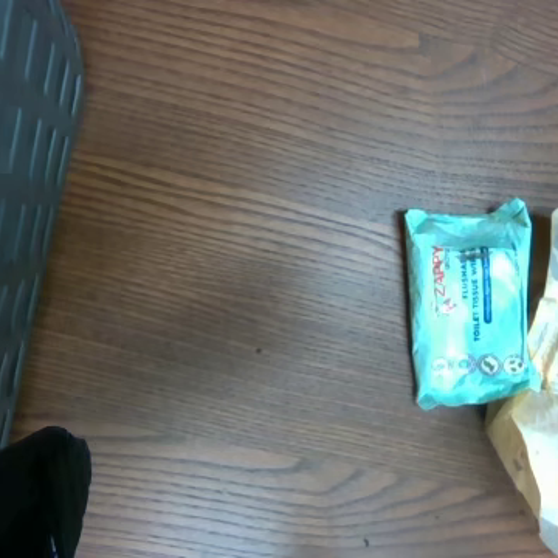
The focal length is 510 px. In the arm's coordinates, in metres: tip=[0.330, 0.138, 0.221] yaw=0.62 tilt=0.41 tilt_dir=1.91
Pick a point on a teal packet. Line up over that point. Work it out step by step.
Teal packet: at (468, 248)
Going straight down, the gripper lands at: (277, 309)
Error right in the picture ≈ 0.115 m
Error up in the picture ≈ 0.041 m
Picture right, in the arm's axes = (cos(yaw), sin(yaw)) = (cos(0.62), sin(0.62)) = (0.814, 0.581)
Picture up, in the arm's axes = (-sin(yaw), cos(yaw)) = (-0.581, 0.814)
Move = error right · picture right + error up · picture up = 0.115 · (0.814, 0.581) + 0.041 · (-0.581, 0.814) = (0.070, 0.100) m
Goal = tip + move = (0.330, 0.138) + (0.070, 0.100) = (0.400, 0.238) m
Distance to move = √(0.070² + 0.100²) = 0.122 m
Lined up already (within 0.02 m)? 0.122 ≥ 0.02, so no
